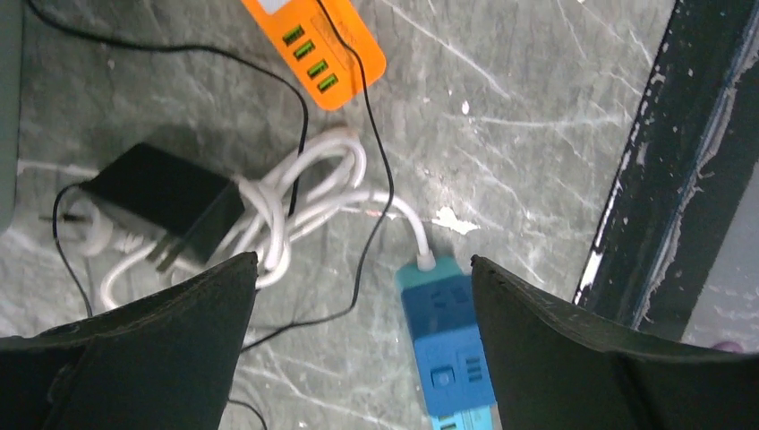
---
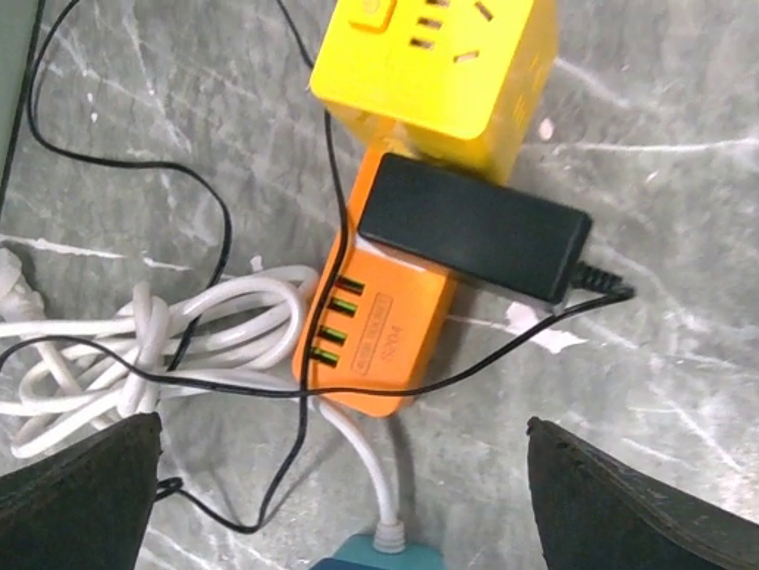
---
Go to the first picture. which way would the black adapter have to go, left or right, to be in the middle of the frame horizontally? Right
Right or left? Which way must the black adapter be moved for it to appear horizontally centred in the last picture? Left
